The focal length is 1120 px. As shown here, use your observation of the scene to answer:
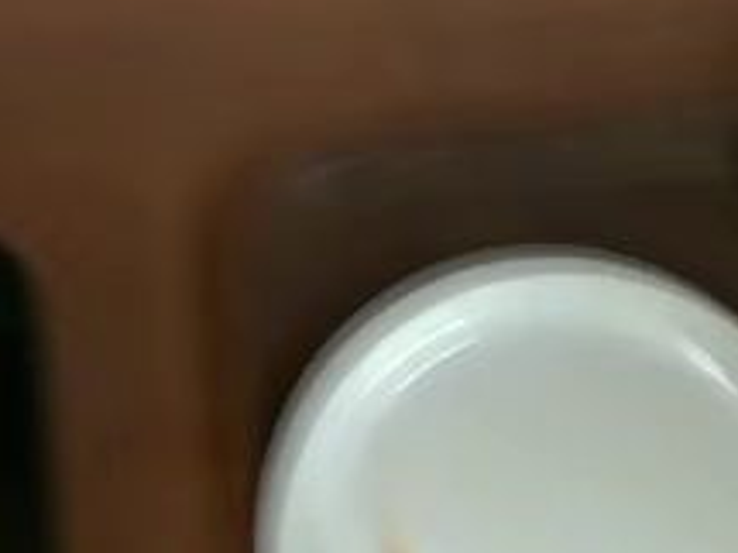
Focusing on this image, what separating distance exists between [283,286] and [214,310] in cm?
2.5

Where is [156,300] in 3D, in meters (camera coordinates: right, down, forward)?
(-0.071, 0.009, 0.399)

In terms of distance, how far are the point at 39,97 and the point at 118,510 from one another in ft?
0.52

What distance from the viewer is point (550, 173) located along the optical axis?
1.361 feet

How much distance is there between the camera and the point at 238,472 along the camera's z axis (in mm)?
374

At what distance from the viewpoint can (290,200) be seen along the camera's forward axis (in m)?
0.41

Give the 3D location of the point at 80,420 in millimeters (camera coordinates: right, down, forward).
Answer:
(-92, 48, 382)

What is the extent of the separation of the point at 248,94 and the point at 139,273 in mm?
81

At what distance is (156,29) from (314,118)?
0.07m

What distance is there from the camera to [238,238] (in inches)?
16.00

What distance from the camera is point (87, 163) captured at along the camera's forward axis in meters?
0.42

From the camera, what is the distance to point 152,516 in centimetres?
36.8

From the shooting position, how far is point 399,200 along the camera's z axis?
16.17 inches

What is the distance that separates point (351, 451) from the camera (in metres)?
0.37

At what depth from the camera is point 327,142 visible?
0.42m

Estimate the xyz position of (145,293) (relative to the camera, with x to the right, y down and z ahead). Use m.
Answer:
(-0.074, 0.006, 0.400)
